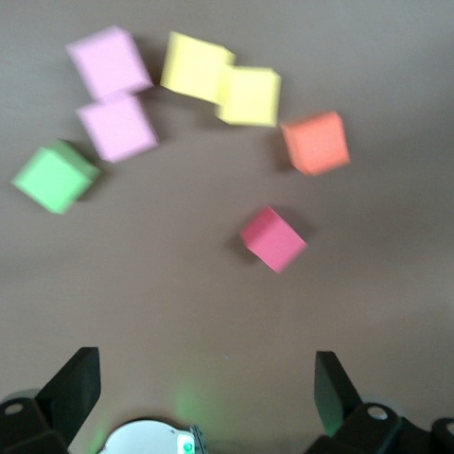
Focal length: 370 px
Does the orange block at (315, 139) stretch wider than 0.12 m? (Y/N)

N

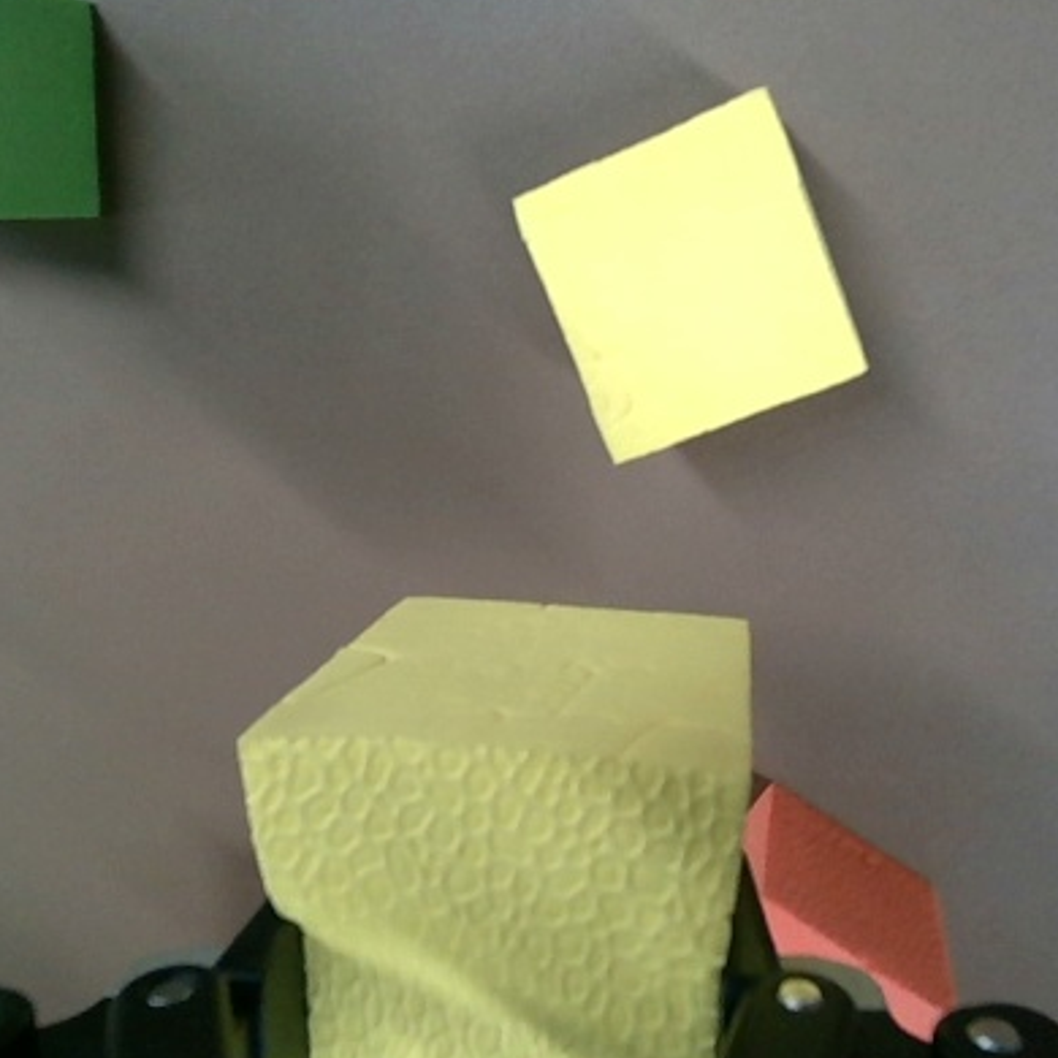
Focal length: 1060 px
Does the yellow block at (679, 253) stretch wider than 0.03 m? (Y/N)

Y

